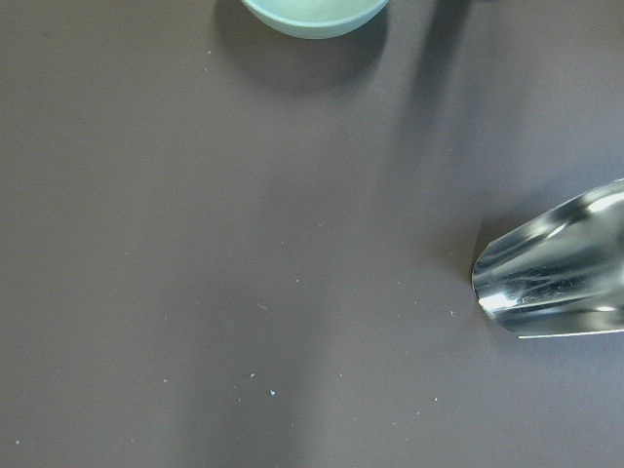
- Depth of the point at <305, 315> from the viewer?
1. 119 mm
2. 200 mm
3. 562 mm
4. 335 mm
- 4. 335 mm
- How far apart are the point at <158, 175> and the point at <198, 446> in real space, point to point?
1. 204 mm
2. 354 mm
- 1. 204 mm
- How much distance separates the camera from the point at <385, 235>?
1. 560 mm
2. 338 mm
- 2. 338 mm
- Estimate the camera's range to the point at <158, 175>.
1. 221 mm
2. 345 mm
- 2. 345 mm
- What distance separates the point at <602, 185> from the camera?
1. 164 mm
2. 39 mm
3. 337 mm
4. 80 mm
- 3. 337 mm
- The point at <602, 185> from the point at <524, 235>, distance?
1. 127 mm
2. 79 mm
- 2. 79 mm
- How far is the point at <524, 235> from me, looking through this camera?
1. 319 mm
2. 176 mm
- 1. 319 mm
